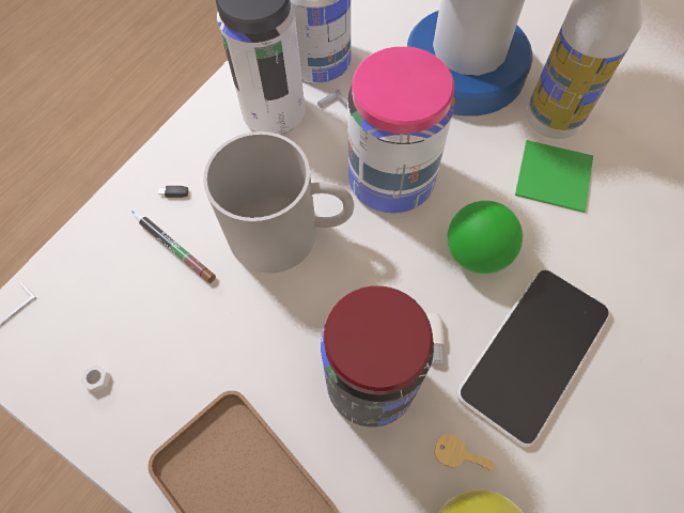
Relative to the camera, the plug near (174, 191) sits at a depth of 22.0 inches.
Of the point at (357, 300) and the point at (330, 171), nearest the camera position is the point at (357, 300).
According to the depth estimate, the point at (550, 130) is 22.9 inches from the camera.
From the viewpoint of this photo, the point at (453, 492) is 17.5 inches away.
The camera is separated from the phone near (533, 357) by 19.0 inches.
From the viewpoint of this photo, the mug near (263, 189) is 21.6 inches away.
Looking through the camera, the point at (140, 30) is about 70.4 inches away.
